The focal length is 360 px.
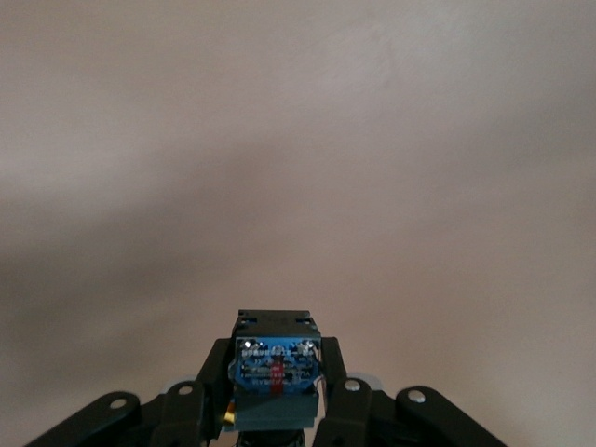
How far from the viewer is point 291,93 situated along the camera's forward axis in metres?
0.37

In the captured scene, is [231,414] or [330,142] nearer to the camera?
[231,414]

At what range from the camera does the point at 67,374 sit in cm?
45.1

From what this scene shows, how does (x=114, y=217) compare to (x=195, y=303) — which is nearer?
(x=114, y=217)

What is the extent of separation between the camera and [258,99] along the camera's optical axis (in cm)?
37.2

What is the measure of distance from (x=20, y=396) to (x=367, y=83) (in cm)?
56.7

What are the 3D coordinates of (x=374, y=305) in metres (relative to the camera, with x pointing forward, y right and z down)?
(0.450, 0.093, 0.101)

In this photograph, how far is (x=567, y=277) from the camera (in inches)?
17.96

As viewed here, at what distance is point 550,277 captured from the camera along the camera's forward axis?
45.5 cm

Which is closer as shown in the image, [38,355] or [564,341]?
[38,355]

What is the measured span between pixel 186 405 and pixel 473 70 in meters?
0.41

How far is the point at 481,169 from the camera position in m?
0.41

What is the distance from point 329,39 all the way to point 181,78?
0.15 metres

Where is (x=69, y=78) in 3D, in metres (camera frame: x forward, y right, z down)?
(0.355, -0.230, -0.146)

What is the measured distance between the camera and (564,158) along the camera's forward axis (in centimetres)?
41.0

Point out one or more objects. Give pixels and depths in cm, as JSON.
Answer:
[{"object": "button", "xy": [277, 368], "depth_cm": 14.0}]

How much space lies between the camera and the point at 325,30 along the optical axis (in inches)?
14.03

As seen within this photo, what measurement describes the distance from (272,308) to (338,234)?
12.3 centimetres
